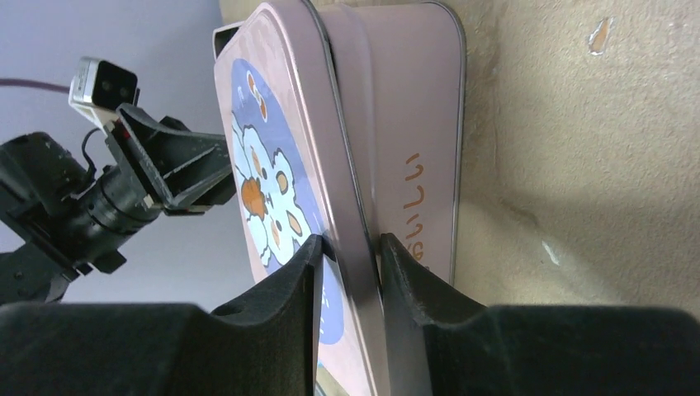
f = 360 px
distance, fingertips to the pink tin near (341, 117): 2.0 in
